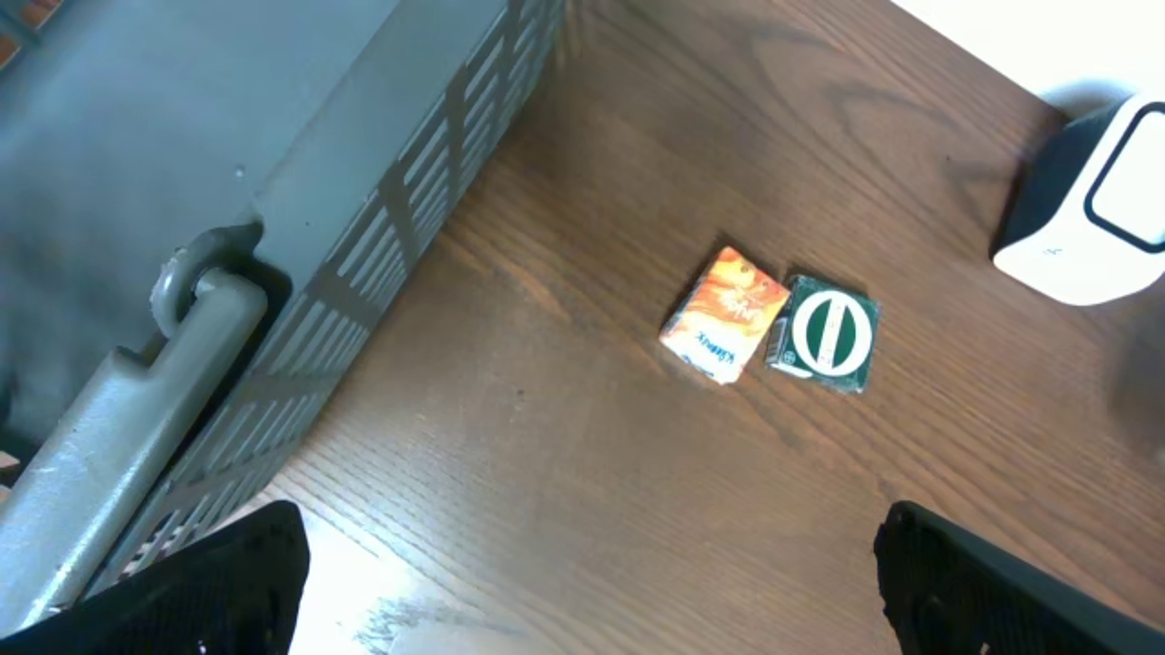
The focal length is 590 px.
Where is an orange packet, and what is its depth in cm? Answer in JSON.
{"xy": [718, 326], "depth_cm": 36.9}
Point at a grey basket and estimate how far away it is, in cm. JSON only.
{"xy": [423, 93], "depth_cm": 18.2}
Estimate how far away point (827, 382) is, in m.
0.386
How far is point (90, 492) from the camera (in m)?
0.140
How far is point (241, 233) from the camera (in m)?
0.163
